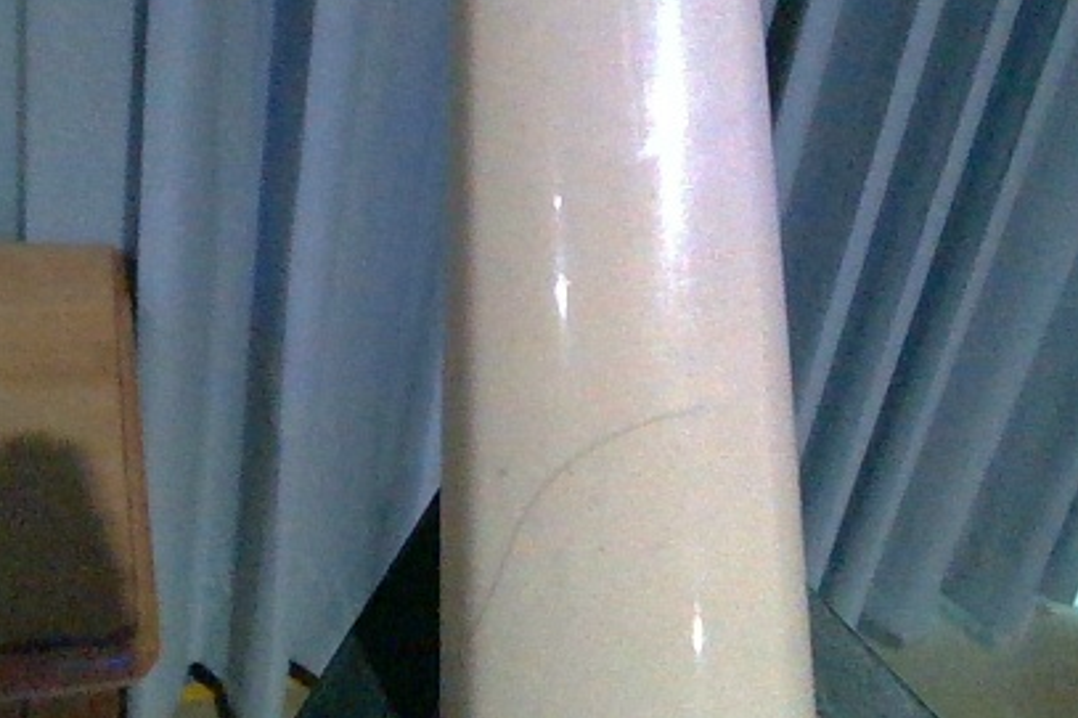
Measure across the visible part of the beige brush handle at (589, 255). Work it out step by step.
Physical span ≈ 2.3 cm
Opposite edges: (450, 263), (776, 246)
Span in pixels = √((776 − 450)² + (263 − 246)²) = 326 px
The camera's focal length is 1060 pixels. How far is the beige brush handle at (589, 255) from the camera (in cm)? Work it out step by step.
Distance from the camera = focal length × physical span / span in pixels = 1060 × 2.3 / 326 = 7.5 cm
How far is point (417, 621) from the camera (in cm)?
7.7
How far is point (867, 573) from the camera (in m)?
1.224
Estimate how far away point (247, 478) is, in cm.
94.7
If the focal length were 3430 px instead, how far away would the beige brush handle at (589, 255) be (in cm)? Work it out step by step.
Distance from the camera = focal length × physical span / span in pixels = 3430 × 2.3 / 326 = 24.2 cm
